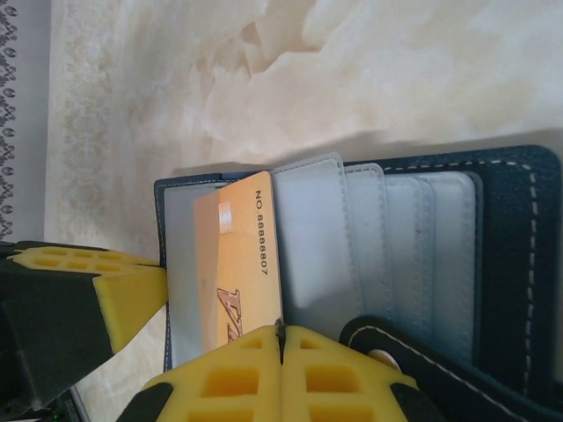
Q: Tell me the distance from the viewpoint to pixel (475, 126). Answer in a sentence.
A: The depth of pixel (475, 126) is 0.071m.
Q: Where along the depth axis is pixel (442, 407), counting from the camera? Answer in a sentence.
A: Judging by eye, pixel (442, 407) is 0.062m from the camera.
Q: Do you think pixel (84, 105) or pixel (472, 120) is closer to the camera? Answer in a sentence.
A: Looking at pixel (84, 105) and pixel (472, 120), the camera sits closer to pixel (472, 120).
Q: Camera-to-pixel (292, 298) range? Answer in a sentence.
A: The estimated depth of pixel (292, 298) from the camera is 0.097m.
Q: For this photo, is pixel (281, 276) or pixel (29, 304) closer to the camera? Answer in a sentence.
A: The nearer to the camera, of pixel (281, 276) and pixel (29, 304), is pixel (281, 276).
